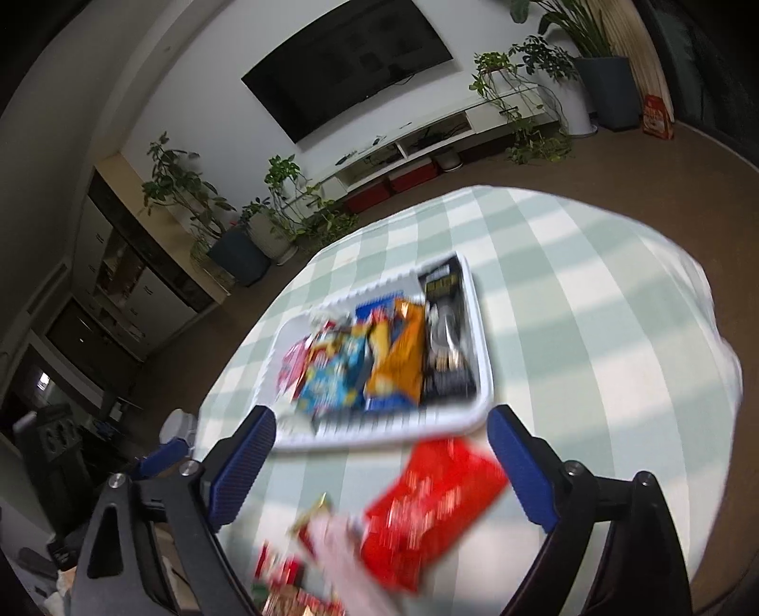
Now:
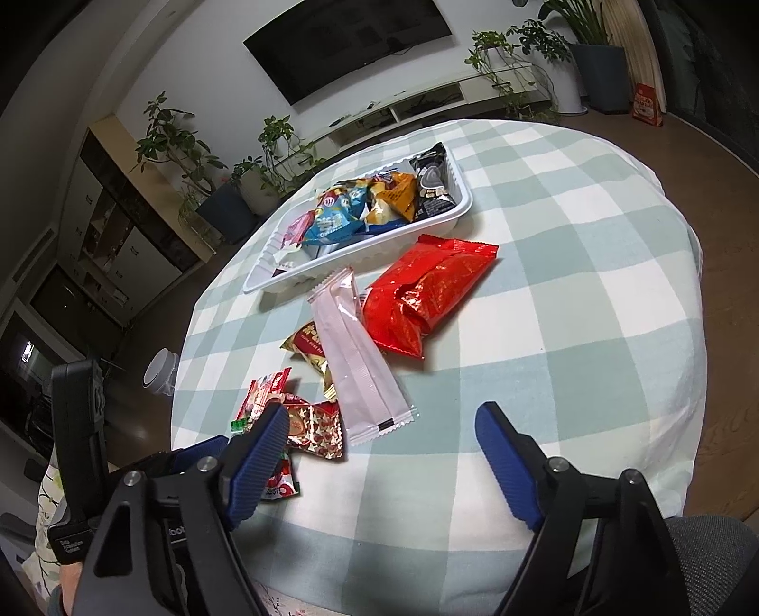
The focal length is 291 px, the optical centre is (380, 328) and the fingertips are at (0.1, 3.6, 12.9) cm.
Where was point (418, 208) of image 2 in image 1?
[427, 375]
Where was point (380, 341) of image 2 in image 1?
[379, 579]
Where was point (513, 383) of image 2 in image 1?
out of view
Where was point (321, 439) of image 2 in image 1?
out of view
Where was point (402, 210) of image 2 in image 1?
[407, 387]
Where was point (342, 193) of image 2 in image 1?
[336, 349]
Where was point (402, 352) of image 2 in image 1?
[401, 587]
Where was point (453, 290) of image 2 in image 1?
[459, 520]
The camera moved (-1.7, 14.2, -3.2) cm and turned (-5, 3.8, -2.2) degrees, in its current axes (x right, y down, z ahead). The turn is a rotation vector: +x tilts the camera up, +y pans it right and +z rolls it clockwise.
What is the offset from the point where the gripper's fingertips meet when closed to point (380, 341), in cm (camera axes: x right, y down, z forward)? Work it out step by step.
In image 1: (379, 579)
Lens distortion: too large to triangulate
Depth by eye ≈ 18.1 cm
Right of the camera = (x - centre x) · depth / focal length = (380 - 380) · 18.1 / 291 = 0.0 cm
Down from the camera = (y - centre y) · depth / focal length = (341 - 328) · 18.1 / 291 = 0.8 cm
From the fingertips = (right, down, depth) - fingertips = (0.0, 0.8, 18.1) - (0.1, 3.6, 12.9) = (-0.1, -2.8, 5.2) cm
Between the fingers? no
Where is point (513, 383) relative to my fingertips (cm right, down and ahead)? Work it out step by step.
In image 1: out of view, so can't triangulate
Depth by eye ≈ 14.8 cm
Right of the camera ≈ 7.4 cm
Down from the camera ≈ 3.0 cm
From the fingertips = (right, down, depth) - fingertips = (7.4, 3.0, 14.8) - (0.1, 3.6, 12.9) = (7.3, -0.6, 1.9) cm
Between the fingers? no
